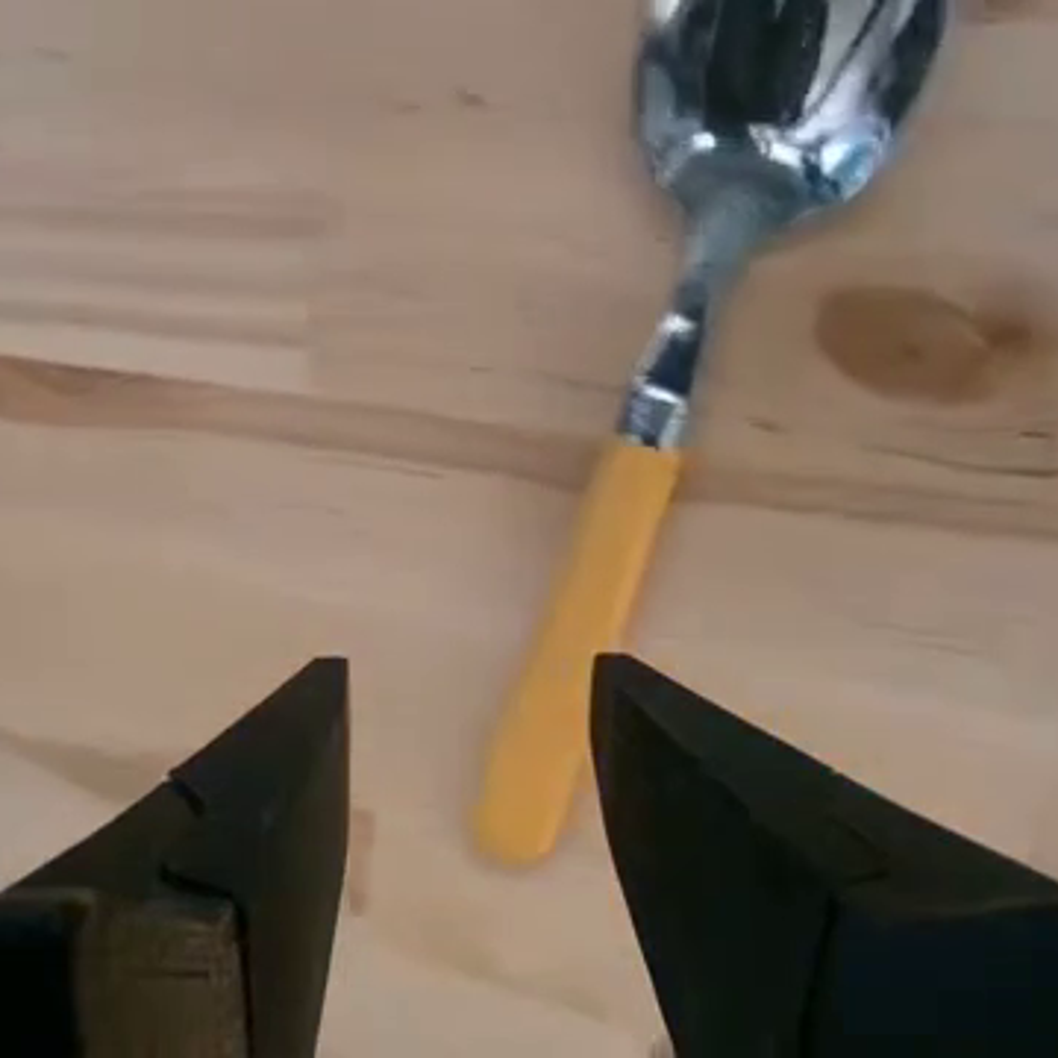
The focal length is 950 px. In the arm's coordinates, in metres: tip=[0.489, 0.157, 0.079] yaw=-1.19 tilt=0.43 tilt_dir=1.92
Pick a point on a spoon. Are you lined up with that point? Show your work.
Spoon: pixel (662, 412)
Where the gripper would land: (623, 503)
Offset right in the picture ≈ 0.006 m
Offset up in the picture ≈ 0.017 m
Picture right, in the arm's axes = (cos(yaw), sin(yaw)) = (cos(-1.19), sin(-1.19)) = (0.372, -0.928)
Picture up, in the arm's axes = (-sin(yaw), cos(yaw)) = (0.928, 0.372)
Move = offset right × picture right + offset up × picture up = 0.006 × (0.372, -0.928) + 0.017 × (0.928, 0.372) = (0.018, 0.001) m
Goal = tip + move = (0.489, 0.157) + (0.018, 0.001) = (0.507, 0.158) m
Distance to move = √(0.018² + 0.001²) = 0.018 m
Lined up (within 0.02 m)? 0.018 < 0.02, so yes
